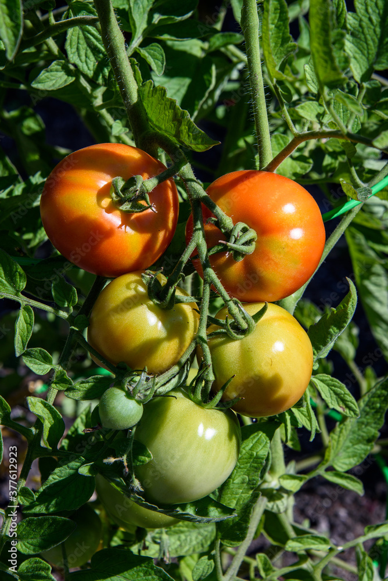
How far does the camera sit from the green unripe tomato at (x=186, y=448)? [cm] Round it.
36 cm
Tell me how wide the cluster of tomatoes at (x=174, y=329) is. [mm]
121 mm
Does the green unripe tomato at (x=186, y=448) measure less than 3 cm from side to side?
No
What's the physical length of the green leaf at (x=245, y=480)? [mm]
75 mm
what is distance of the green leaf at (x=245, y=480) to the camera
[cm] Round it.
42 cm
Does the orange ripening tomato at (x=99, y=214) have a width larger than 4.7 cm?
Yes
